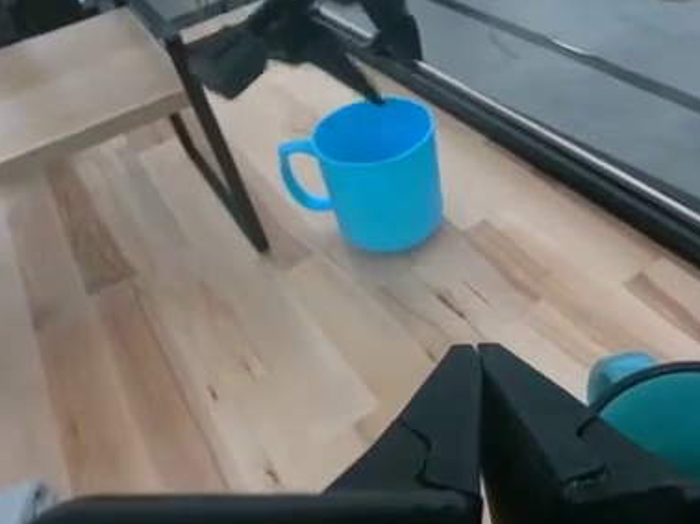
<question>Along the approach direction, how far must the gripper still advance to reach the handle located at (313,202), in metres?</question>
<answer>0.360 metres</answer>
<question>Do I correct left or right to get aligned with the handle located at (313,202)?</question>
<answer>left</answer>
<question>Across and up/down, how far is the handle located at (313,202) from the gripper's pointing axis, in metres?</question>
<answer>left by 0.089 metres and down by 0.067 metres</answer>
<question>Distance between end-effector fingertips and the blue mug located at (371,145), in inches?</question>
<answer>14.4 inches</answer>
